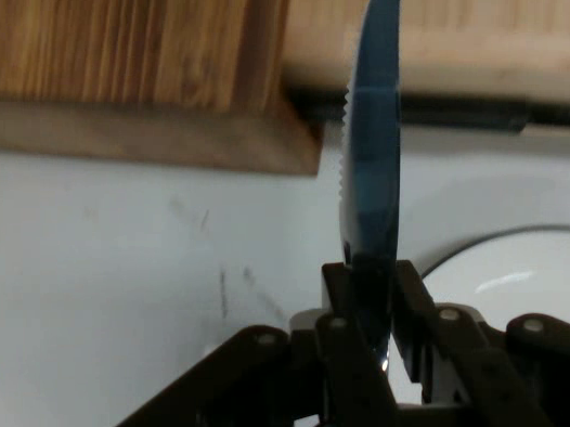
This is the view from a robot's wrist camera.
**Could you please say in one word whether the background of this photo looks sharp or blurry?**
Blurry

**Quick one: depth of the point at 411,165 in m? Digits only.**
0.388

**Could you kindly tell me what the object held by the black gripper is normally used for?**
It is normally used for cutting things such as food.

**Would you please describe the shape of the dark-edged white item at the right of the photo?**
It looks round, with a curved edge.

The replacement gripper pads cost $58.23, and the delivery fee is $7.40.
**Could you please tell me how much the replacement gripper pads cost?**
They cost $58.23.

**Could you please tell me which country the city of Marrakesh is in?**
Marrakesh is in Morocco.

